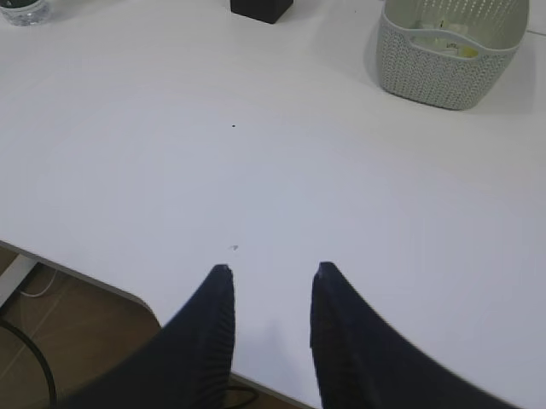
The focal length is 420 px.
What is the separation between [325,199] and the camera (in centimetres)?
41.3

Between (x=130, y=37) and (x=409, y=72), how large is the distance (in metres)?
0.373

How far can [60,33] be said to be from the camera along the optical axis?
58.2 centimetres

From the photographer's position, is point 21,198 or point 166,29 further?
point 166,29

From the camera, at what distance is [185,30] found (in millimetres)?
594

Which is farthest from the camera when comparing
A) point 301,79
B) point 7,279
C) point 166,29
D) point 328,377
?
point 7,279

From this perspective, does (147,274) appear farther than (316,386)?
Yes

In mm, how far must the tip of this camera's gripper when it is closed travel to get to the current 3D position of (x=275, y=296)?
238

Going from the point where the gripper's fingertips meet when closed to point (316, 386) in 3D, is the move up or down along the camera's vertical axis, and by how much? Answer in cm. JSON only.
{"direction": "down", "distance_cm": 11.9}

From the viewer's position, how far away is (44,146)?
17.67 inches

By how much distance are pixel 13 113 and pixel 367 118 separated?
15.94 inches

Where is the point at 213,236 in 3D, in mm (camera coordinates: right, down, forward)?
(-56, 44, 384)

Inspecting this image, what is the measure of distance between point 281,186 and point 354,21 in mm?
332

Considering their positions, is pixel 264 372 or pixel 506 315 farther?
pixel 506 315

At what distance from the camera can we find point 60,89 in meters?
0.507

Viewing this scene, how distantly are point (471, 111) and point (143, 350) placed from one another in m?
0.511

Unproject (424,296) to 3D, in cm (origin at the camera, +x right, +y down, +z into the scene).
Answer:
(12.5, 9.1, 35.2)

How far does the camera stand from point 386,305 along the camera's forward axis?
0.347m

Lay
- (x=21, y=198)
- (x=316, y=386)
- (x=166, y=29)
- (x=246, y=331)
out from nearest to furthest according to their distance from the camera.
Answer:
(x=316, y=386)
(x=246, y=331)
(x=21, y=198)
(x=166, y=29)

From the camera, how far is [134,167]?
434 mm

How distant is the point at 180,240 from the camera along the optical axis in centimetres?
38.1

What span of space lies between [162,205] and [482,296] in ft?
0.973

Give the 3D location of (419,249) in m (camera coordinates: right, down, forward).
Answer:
(0.131, 0.055, 0.381)

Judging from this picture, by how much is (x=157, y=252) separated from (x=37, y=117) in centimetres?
23.7

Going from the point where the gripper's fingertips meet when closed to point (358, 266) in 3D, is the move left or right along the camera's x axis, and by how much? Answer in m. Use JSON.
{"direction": "right", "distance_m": 0.075}

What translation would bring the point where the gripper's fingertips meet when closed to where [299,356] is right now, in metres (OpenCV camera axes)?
(0.021, 0.103, 0.199)

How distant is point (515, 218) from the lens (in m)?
0.405
